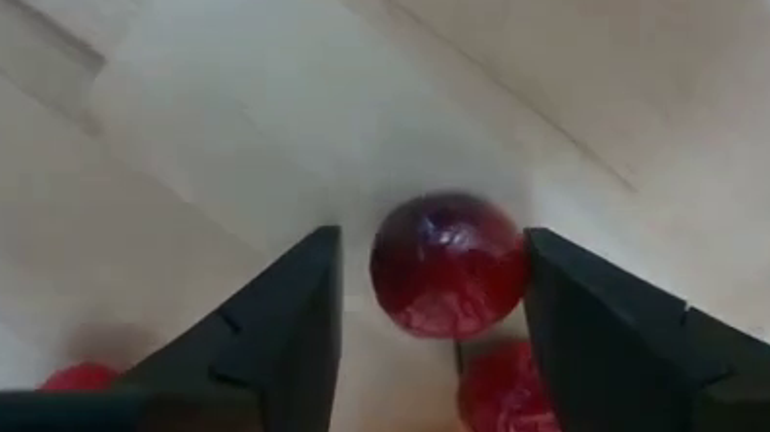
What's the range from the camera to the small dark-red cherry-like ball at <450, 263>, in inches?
Depth: 3.8 in.
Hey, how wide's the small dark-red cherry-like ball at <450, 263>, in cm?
Roughly 2.5 cm.
